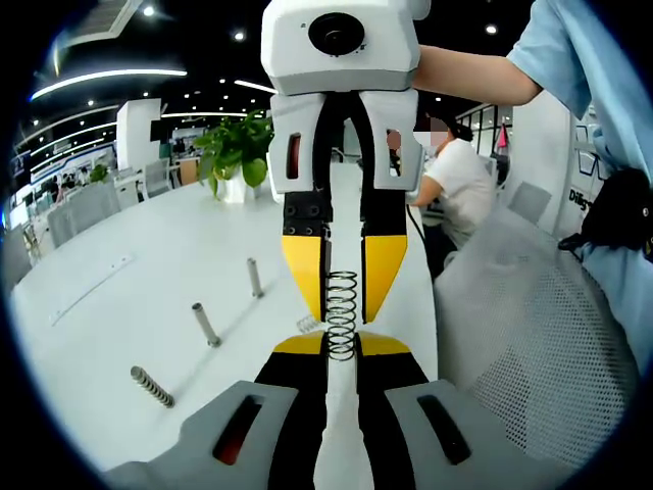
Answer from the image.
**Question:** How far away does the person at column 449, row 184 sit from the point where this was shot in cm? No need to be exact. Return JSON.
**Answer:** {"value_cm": 71}

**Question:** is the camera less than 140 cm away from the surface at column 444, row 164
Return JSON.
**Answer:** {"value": true}

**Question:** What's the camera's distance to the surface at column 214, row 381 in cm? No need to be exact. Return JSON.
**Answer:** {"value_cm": 15}

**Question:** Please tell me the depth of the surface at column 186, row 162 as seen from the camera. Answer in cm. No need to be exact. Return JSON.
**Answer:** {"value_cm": 350}

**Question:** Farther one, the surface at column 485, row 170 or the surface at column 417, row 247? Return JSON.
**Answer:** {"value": "surface at column 485, row 170"}

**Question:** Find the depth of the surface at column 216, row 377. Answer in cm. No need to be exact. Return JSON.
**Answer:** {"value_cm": 16}

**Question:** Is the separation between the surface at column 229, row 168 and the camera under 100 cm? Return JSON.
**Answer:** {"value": true}

